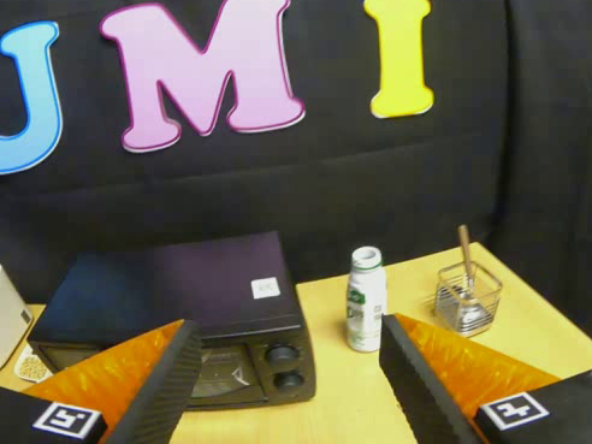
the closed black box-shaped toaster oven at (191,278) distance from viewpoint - 49.6 centimeters
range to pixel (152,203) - 81.2 centimeters
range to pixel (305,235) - 93.0 centimeters
